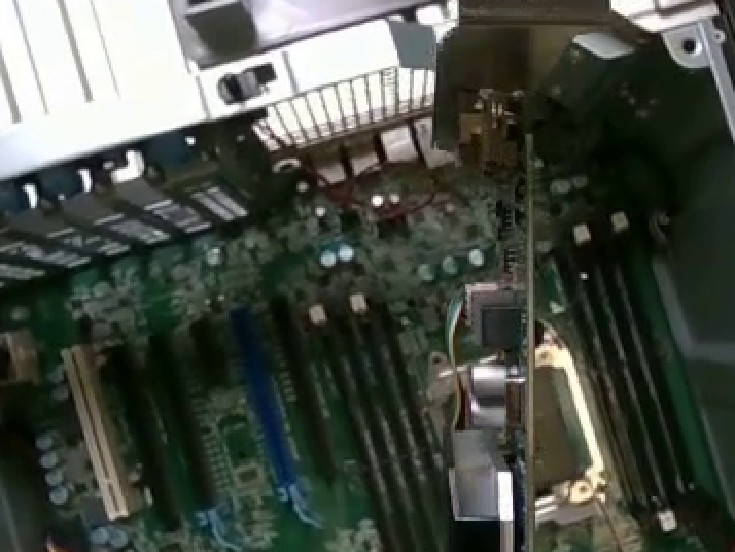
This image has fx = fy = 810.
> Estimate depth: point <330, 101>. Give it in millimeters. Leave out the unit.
335
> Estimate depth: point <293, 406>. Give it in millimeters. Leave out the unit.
408
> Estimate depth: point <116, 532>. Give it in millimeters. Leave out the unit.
403
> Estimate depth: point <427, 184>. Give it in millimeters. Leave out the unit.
415
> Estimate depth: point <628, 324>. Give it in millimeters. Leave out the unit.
403
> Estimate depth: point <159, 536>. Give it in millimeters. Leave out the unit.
405
